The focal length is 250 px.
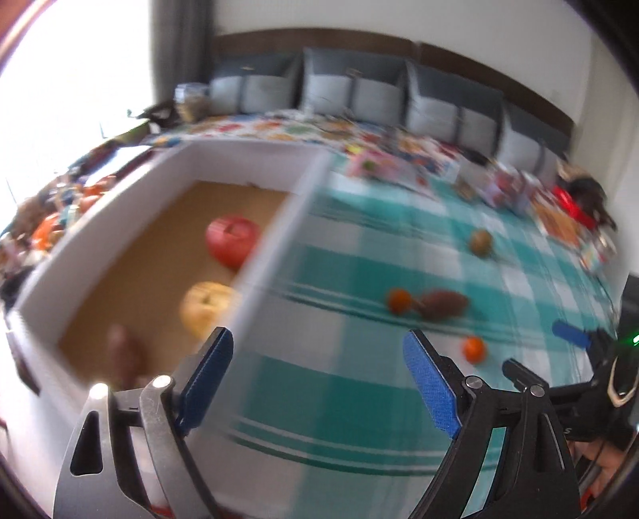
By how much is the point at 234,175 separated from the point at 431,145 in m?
0.998

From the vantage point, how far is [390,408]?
0.700ft

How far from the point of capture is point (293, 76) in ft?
3.633

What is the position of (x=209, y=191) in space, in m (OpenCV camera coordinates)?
(-0.218, -0.149, 0.450)

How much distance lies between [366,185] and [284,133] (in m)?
0.630

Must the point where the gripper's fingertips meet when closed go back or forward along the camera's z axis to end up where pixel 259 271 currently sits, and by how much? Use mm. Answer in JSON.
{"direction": "forward", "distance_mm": 64}

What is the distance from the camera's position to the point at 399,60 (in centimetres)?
92.8

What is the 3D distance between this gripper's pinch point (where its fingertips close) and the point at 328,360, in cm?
13.6

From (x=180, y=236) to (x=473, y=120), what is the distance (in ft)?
4.739

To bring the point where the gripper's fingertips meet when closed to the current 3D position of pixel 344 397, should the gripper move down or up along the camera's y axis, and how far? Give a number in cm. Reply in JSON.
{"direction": "down", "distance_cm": 9.8}

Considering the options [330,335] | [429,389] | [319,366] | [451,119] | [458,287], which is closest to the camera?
[429,389]

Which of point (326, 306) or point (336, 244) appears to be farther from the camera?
point (336, 244)

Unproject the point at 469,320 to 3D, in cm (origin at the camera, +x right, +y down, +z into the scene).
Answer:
(21.0, 7.7, 28.8)

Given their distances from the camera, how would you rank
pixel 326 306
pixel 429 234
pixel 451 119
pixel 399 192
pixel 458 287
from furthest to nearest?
pixel 451 119 → pixel 399 192 → pixel 429 234 → pixel 458 287 → pixel 326 306

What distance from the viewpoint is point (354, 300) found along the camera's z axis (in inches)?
11.96

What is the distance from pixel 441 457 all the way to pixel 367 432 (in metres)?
0.089

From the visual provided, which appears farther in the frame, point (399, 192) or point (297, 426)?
point (399, 192)

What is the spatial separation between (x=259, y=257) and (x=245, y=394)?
0.138m

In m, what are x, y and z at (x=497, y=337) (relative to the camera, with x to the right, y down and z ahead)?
(0.254, 0.102, 0.268)

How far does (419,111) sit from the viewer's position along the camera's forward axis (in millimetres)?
1042

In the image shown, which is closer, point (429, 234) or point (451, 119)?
point (429, 234)

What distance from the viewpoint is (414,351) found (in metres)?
0.102

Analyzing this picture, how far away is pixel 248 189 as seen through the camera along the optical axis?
0.458 m

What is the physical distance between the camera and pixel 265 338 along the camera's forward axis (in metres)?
0.261

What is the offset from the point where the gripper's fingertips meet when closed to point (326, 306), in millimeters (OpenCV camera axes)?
(11, 15, 164)

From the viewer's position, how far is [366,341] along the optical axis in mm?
266

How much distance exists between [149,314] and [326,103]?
127.6 centimetres
